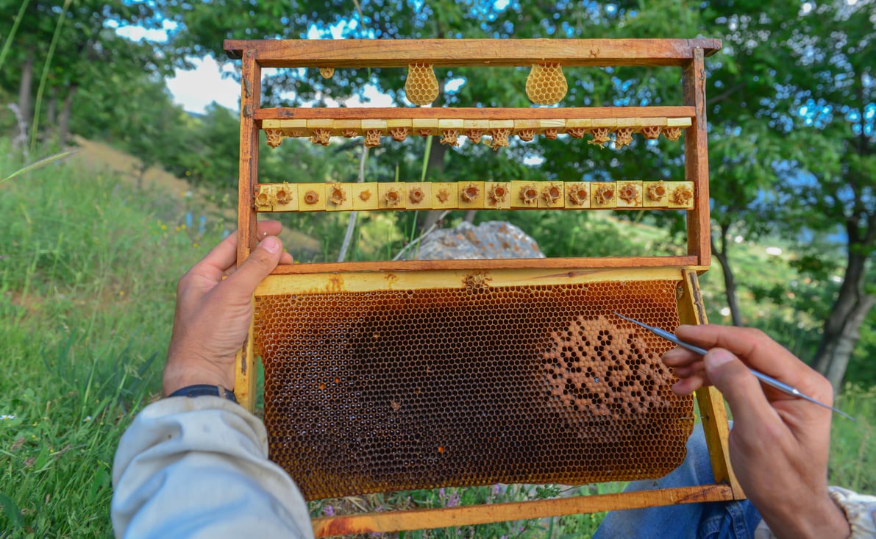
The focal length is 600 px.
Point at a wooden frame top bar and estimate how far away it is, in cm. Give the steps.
Pixel: (465, 53)
Edges: (227, 53), (718, 49)
Apparent size = sqrt((718 - 227)^2 + (53 - 49)^2) = 491 px
Real size ≈ 46.4 cm
Distance from the camera = focal length * real size / apparent size = 600 * 46.4 / 491 = 56.7 cm
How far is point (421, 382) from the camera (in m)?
0.561
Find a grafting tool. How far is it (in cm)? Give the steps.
Pixel: (752, 371)
Edges: (615, 314), (854, 419)
Apparent size = sqrt((854 - 615)^2 + (419 - 314)^2) = 261 px
Real size ≈ 17.8 cm
Distance from the camera = focal length * real size / apparent size = 600 * 17.8 / 261 = 40.9 cm
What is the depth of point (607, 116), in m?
0.569
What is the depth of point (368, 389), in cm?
55.4
